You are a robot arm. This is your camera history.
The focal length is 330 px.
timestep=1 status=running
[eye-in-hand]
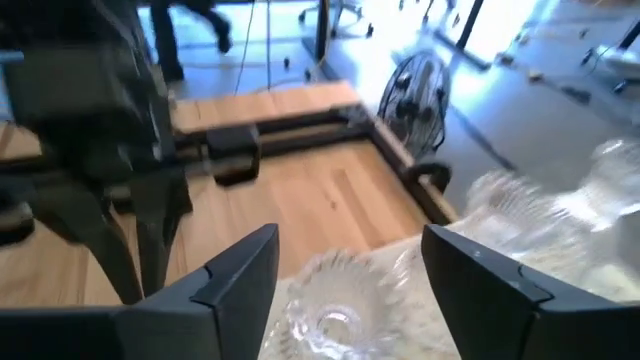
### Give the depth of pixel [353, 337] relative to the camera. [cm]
Around 18.1 centimeters.

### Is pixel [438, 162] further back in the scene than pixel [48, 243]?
Yes.

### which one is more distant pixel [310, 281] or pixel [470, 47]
I'd go with pixel [470, 47].

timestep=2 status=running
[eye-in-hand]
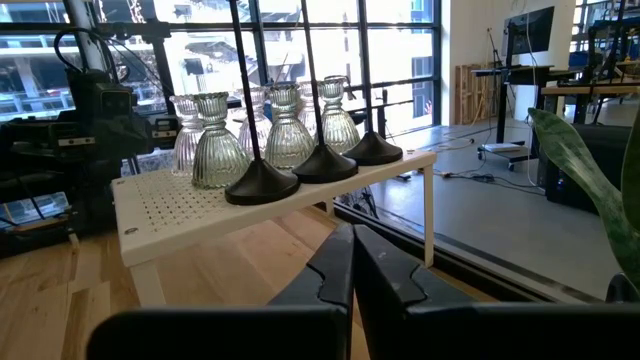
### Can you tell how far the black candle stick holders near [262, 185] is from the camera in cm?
I'd estimate 27.3 centimeters.

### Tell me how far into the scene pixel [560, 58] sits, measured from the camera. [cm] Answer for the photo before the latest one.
I'd estimate 292.8 centimeters.

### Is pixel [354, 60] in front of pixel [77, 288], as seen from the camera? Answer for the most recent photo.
No.

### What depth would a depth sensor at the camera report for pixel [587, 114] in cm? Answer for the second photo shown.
288.1 centimeters, roughly.

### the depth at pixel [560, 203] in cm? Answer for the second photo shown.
Roughly 240.0 centimeters.

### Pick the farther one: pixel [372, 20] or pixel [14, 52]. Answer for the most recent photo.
That's pixel [372, 20].

